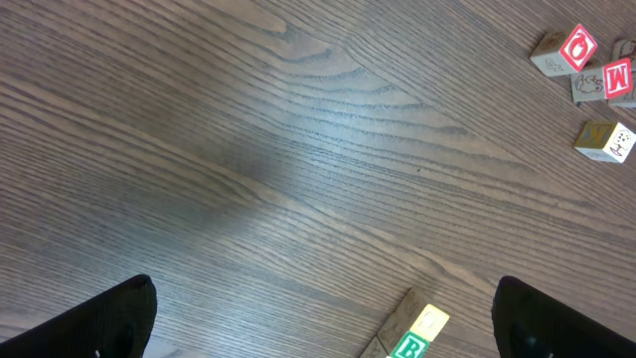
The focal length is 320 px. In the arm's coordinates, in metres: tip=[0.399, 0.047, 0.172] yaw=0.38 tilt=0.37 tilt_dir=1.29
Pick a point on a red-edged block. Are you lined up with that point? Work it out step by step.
Red-edged block: at (617, 70)
Going straight down, the gripper lands at: (268, 184)
Offset right in the picture: about 0.308 m
Offset up in the picture: about 0.100 m
Picture right, in the arm's axes = (cos(yaw), sin(yaw)) = (cos(0.38), sin(0.38)) = (0.929, 0.371)
Picture up, in the arm's axes = (-sin(yaw), cos(yaw)) = (-0.371, 0.929)
Move = offset right * picture right + offset up * picture up = 0.308 * (0.929, 0.371) + 0.100 * (-0.371, 0.929) = (0.249, 0.207) m
New position = tip + move = (0.399, 0.047) + (0.249, 0.207) = (0.648, 0.254) m
Distance to move = sqrt(0.249^2 + 0.207^2) = 0.324 m
Lined up (within 0.02 m)? 0.324 >= 0.02, so no
